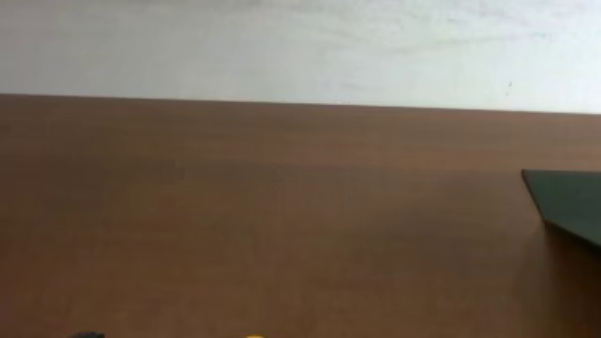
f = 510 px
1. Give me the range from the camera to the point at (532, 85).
0.579 m.
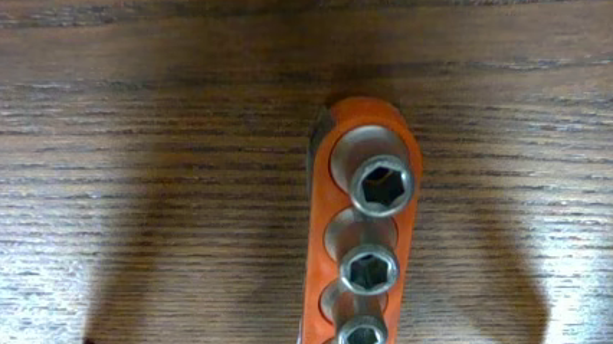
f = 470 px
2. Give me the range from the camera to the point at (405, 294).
0.090 m.
